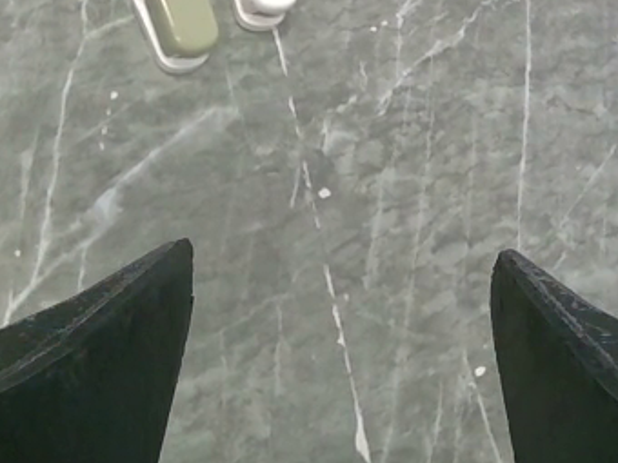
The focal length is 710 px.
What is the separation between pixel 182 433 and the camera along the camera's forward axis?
360mm

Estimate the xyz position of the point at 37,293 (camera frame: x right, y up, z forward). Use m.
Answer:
(-0.128, -0.028, 0.350)

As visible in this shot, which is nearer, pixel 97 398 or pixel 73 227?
pixel 97 398

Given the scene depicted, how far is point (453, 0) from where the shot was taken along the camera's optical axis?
48.8 centimetres

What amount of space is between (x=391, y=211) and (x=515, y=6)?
7.99 inches

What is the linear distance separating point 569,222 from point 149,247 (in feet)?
0.930

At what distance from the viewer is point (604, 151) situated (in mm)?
510

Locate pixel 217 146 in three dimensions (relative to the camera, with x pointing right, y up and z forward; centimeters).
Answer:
(-5.0, 4.8, 39.9)

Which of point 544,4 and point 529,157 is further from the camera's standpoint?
point 544,4

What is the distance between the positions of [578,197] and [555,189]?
0.069 ft

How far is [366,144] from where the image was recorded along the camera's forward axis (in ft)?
1.425

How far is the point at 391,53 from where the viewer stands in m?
0.458

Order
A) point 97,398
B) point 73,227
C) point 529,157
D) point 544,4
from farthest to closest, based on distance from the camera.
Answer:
point 544,4
point 529,157
point 73,227
point 97,398

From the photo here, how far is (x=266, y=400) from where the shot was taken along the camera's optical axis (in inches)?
14.88

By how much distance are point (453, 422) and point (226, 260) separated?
0.161 metres

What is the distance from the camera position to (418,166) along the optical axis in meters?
0.445

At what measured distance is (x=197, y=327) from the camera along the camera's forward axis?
0.373 m

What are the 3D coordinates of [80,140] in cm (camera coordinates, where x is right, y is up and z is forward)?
(-11.6, 4.7, 37.2)

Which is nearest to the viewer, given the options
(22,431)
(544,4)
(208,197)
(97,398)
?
(22,431)

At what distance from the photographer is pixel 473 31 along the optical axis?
1.600ft

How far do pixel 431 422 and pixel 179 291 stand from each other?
0.976 ft

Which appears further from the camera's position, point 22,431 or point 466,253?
point 466,253

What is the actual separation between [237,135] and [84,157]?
83 millimetres
